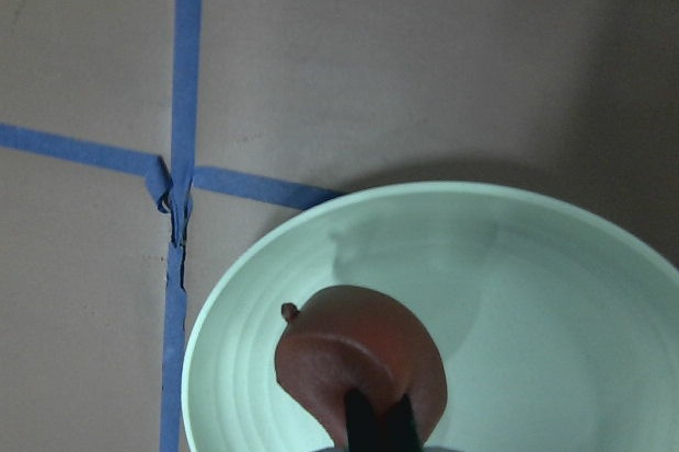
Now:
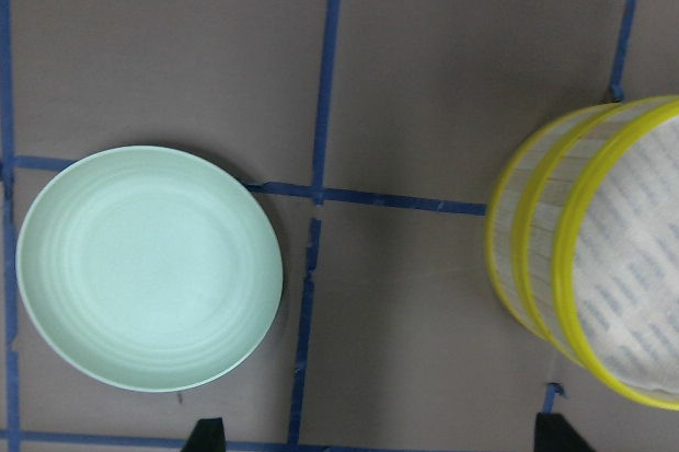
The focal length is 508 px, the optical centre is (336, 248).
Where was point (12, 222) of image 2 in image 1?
[183, 286]
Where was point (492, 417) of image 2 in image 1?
out of view
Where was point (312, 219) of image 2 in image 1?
out of view
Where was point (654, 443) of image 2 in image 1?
out of view
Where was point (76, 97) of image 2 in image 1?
[323, 52]
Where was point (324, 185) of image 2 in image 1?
out of view
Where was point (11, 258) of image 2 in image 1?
[177, 345]
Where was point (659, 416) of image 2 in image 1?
out of view
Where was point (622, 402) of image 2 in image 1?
out of view
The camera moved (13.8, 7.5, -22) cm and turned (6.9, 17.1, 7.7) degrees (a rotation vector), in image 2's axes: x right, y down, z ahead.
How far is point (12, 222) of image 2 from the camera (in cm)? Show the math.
Match in image 1: (183, 286)
Lens distortion: small
With the camera's turn undone = (183, 286) rotated by (-6.9, -17.1, -7.7) degrees = (3, 395)
Shift in y = 395 − 222 = 173 px
Pixels from centre = 395 − 248 = 147 px
Depth = (focal length × move down − pixels from centre × move ahead) ÷ shift = (508 × 7.5 − 147 × (-22)) ÷ 173 = (3810 − (-3234)) ÷ 173 = 7044 ÷ 173 = 40.7 cm
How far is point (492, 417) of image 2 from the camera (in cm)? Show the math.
Match in image 1: out of view, so can't triangulate
Estimated depth ≈ 48.8 cm
